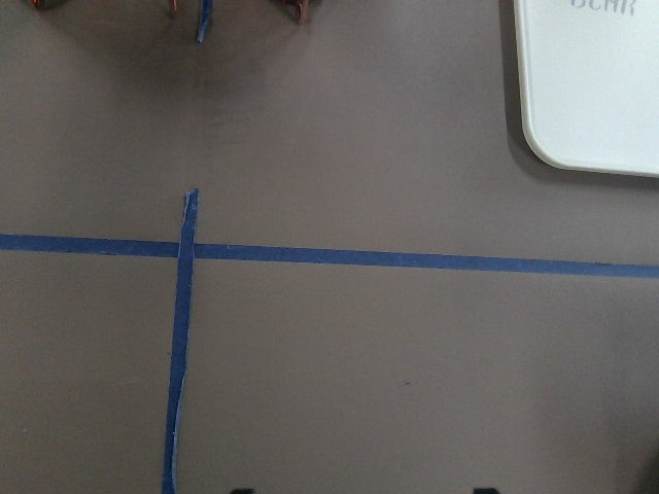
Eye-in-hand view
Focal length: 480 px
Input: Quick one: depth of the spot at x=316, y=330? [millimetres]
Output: It's roughly 312 mm from the lens.
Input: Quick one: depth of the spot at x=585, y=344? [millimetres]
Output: It's roughly 347 mm from the lens.
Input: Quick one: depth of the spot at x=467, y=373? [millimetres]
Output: It's roughly 326 mm from the lens.
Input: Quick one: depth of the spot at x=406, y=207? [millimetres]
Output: It's roughly 339 mm from the lens.
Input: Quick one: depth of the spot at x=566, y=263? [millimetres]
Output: It's roughly 355 mm from the lens.
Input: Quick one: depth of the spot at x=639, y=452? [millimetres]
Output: It's roughly 339 mm from the lens.
